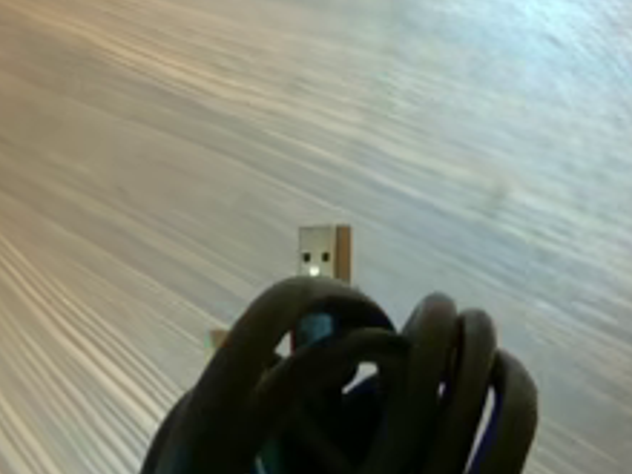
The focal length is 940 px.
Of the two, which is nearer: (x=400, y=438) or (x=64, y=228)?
(x=400, y=438)

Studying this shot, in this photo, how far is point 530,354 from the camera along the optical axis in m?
0.30

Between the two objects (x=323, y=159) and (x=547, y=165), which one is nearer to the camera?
(x=547, y=165)

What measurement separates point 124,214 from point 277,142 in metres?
0.11

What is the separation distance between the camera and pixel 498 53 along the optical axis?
31.3cm

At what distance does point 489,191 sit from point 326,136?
75 millimetres

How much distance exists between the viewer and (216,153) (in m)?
0.40

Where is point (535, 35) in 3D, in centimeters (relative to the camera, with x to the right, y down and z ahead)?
(6.6, -6.2, 30.5)

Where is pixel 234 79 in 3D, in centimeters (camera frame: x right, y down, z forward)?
(-3.6, -6.7, 40.0)

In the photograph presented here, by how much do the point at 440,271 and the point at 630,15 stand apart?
0.10m

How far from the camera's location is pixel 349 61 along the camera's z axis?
1.167 ft

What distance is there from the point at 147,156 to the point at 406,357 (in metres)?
0.33

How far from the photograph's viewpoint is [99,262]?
1.506 ft

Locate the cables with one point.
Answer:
[346,466]

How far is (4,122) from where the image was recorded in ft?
1.77

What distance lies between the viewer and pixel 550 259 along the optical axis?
0.971 ft

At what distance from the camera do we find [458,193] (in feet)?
1.05

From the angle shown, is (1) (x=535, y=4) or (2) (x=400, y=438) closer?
(2) (x=400, y=438)
